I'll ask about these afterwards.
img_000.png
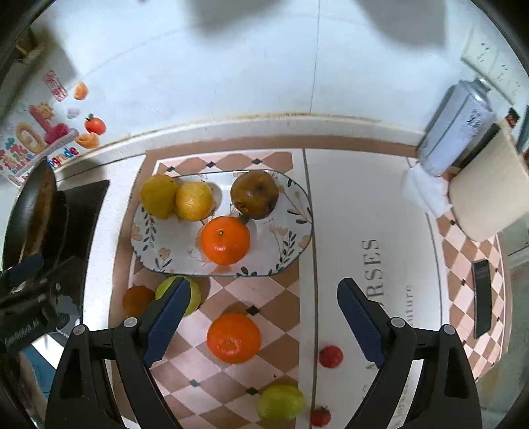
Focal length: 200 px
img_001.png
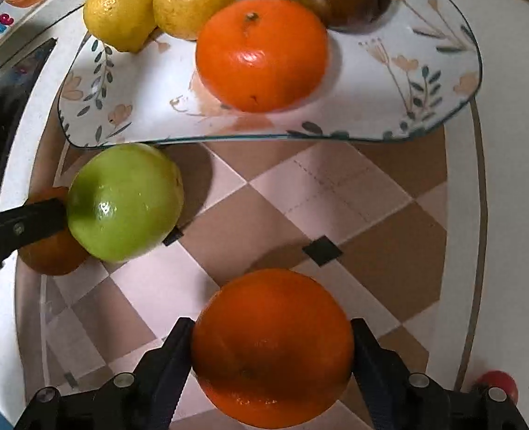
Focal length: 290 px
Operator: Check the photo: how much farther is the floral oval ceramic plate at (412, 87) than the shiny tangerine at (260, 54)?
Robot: 2.4 centimetres.
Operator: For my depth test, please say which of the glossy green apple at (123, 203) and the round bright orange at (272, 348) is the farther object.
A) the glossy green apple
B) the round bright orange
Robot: A) the glossy green apple
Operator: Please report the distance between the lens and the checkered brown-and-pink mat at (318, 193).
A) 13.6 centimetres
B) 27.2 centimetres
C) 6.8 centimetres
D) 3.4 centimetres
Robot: A) 13.6 centimetres
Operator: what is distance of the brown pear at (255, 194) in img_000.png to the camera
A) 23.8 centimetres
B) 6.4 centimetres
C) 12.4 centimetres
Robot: A) 23.8 centimetres
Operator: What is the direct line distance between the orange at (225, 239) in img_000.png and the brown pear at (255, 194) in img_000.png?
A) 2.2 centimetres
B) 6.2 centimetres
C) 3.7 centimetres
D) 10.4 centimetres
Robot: B) 6.2 centimetres
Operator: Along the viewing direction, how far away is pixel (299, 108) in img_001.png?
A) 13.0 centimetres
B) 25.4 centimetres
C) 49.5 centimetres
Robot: A) 13.0 centimetres
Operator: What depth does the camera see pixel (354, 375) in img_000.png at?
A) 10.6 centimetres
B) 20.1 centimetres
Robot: B) 20.1 centimetres
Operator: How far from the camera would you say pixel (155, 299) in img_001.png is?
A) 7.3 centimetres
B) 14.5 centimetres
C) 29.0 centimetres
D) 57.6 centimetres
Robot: B) 14.5 centimetres
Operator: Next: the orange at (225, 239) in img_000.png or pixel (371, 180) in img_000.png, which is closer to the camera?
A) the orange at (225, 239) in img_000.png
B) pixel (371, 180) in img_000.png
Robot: A) the orange at (225, 239) in img_000.png
